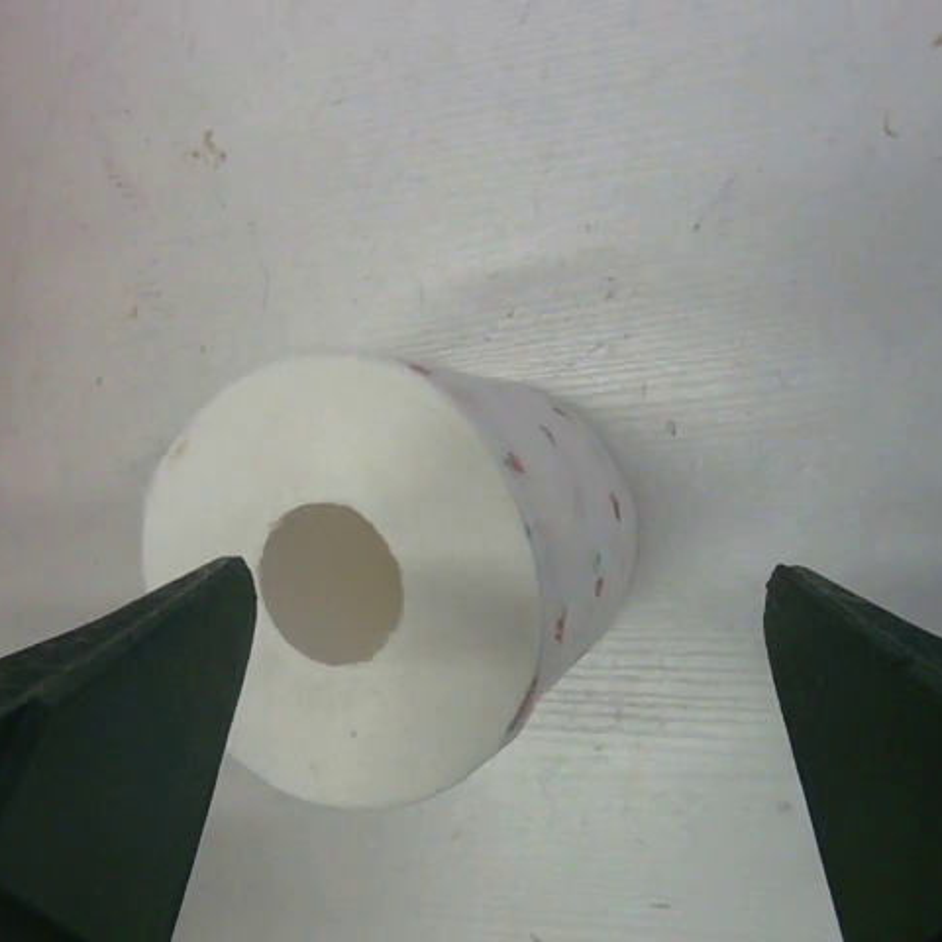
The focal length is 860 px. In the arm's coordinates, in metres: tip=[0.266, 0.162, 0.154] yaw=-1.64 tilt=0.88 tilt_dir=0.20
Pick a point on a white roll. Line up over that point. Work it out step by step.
White roll: pixel (411, 491)
Going straight down, the gripper lands at: (650, 508)
Gap right in the image ≈ -0.036 m
Gap up in the image ≈ 0.012 m
Image right, in the arm's axes = (cos(yaw), sin(yaw)) = (cos(-1.64), sin(-1.64)) = (-0.069, -0.998)
Image up, in the arm's axes = (-sin(yaw), cos(yaw)) = (0.998, -0.069)
Move = gap right * image right + gap up * image up = -0.036 * (-0.069, -0.998) + 0.012 * (0.998, -0.069) = (0.014, 0.035) m
Goal = tip + move = (0.266, 0.162) + (0.014, 0.035) = (0.280, 0.197) m
Length of the move = sqrt(0.014^2 + 0.035^2) = 0.038 m
Lined up to begin with (within 0.02 m)? 0.038 >= 0.02, so no
